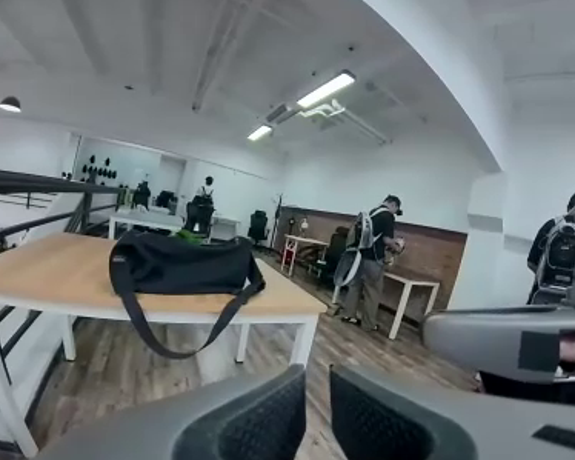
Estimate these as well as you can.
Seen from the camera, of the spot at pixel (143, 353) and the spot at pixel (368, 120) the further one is the spot at pixel (368, 120).
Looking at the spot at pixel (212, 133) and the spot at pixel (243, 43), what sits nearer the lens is the spot at pixel (243, 43).
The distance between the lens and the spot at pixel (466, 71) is 4 ft.
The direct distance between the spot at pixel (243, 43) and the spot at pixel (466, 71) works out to 10 ft.
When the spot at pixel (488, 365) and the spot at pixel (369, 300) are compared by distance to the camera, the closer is the spot at pixel (488, 365).
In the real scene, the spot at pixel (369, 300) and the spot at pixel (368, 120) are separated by 10 ft, point to point.
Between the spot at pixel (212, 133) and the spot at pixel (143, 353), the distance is 19 ft.
